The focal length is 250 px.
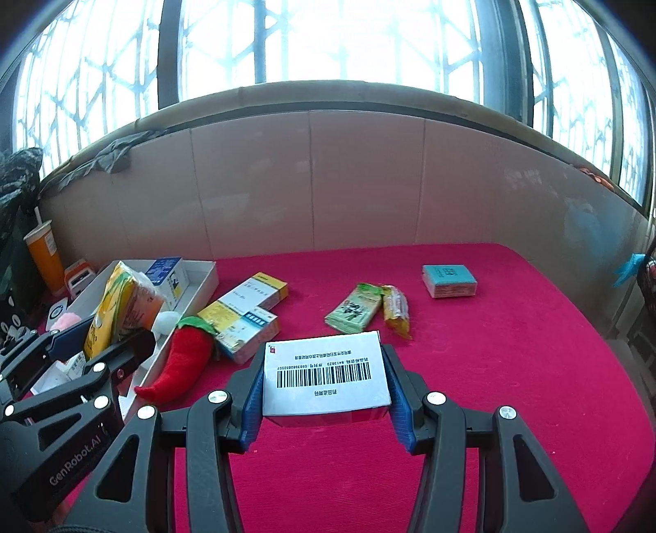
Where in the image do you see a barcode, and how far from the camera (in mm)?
(326, 373), 92 mm

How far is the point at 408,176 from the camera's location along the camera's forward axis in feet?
1.314

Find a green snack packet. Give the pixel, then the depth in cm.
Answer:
(357, 314), 30.2 cm

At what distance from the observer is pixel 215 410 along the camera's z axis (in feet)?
0.217

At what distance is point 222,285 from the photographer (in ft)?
1.251

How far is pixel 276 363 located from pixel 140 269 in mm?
424

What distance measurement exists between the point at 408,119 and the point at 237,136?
11.17 inches

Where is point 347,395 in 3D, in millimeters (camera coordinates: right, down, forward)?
(8, 41, 85)

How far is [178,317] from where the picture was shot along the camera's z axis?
280mm

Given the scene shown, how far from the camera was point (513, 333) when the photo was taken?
0.874 feet

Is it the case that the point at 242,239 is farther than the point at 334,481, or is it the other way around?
the point at 242,239

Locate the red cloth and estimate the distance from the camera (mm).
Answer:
[492, 369], 229 mm

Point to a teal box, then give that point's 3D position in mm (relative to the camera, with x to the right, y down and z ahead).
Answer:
[449,281], at (175, -2, 323)

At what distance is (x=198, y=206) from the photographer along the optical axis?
39.6 cm

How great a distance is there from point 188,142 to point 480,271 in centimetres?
55.3

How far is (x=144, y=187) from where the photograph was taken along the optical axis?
1.172 ft

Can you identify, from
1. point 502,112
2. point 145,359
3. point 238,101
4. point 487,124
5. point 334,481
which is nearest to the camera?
point 145,359

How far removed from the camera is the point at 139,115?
42.6 cm

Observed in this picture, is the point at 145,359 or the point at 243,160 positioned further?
the point at 243,160

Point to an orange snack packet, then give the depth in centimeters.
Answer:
[396, 314], 27.9 centimeters

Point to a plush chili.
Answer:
(181,361)

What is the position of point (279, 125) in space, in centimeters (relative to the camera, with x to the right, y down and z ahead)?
(-7.0, -24.9, 33.8)

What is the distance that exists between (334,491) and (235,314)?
0.224m
